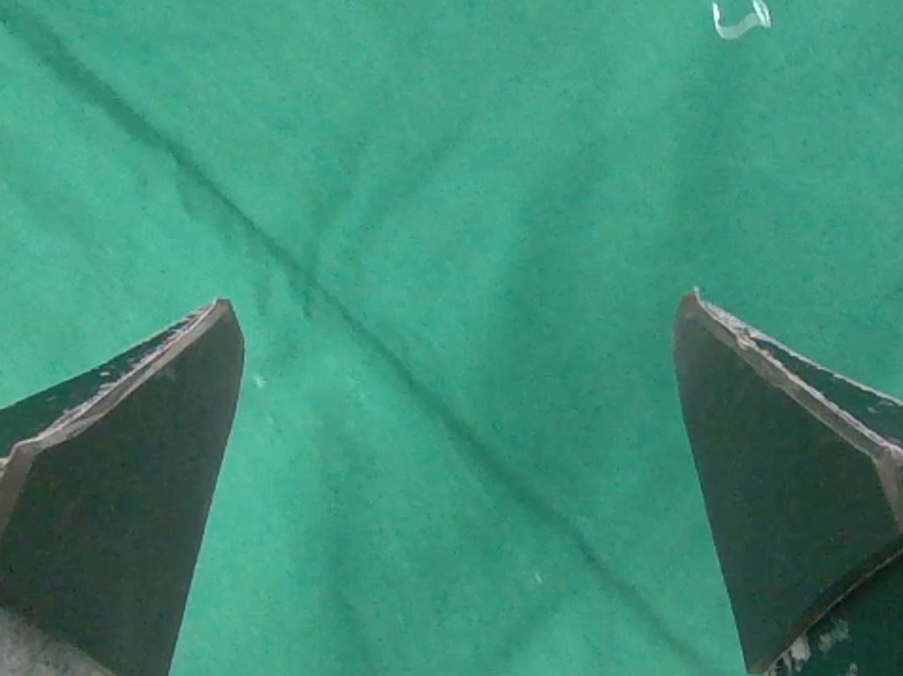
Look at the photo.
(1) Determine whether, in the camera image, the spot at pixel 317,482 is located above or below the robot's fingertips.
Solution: below
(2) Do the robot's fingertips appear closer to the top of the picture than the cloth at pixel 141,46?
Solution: no
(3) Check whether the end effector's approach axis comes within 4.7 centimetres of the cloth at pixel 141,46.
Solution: no
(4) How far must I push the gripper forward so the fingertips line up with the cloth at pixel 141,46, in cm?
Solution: 12.2 centimetres
